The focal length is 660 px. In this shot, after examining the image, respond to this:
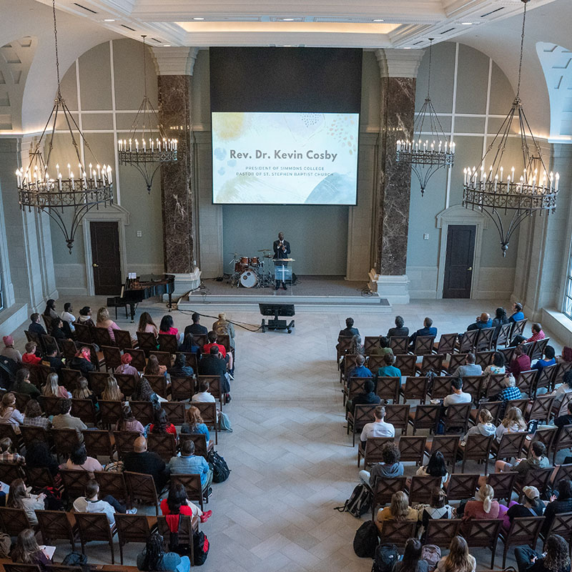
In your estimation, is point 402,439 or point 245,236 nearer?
point 402,439

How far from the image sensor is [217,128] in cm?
1744

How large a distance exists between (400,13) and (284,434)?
709 cm

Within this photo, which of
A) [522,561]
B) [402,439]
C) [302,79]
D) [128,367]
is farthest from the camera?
[302,79]

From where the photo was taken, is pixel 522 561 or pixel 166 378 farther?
pixel 166 378

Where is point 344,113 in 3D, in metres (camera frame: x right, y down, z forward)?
(1.55, -4.54, 17.31)

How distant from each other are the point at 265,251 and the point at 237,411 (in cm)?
811

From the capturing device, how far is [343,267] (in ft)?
63.2

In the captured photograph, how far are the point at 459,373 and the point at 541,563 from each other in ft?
16.8

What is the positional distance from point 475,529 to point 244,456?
3.87 meters

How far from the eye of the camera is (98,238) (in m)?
18.2

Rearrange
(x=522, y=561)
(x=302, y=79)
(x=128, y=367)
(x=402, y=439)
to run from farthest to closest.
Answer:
1. (x=302, y=79)
2. (x=128, y=367)
3. (x=402, y=439)
4. (x=522, y=561)

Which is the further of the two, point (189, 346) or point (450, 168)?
point (450, 168)

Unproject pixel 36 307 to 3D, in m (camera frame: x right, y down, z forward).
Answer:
(-6.39, 0.54, 16.84)

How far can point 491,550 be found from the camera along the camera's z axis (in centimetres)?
776

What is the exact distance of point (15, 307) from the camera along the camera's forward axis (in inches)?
636

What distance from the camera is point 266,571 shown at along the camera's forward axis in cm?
753

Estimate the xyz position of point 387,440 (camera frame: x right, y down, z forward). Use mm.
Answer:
(1409, 2131, 9117)

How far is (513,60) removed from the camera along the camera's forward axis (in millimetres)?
15781

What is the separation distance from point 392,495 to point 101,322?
7281 mm

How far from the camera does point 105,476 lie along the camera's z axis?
7.93 metres

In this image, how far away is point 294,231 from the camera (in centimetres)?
1908

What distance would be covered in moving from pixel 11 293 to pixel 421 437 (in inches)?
455
